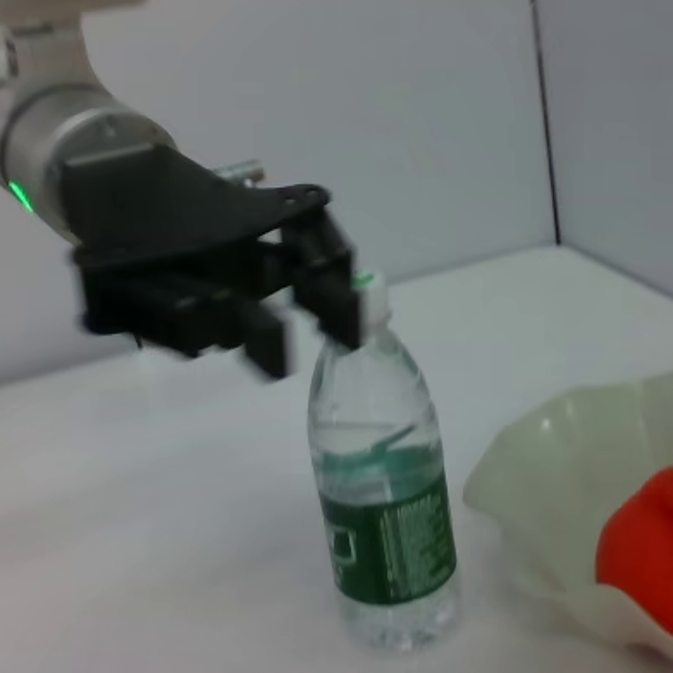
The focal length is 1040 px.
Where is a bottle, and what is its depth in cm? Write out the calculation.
Location: (376, 444)
Edge pixels: (315, 473), (440, 452)
Span in the image = sqrt((440 - 315)^2 + (473 - 452)^2) = 127 px
Physical span ≈ 5.7 cm
Depth = focal length * physical span / span in the image = 1040 * 5.7 / 127 = 46.7 cm
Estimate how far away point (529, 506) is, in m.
0.534
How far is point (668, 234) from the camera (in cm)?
81.6
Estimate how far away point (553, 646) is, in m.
0.474
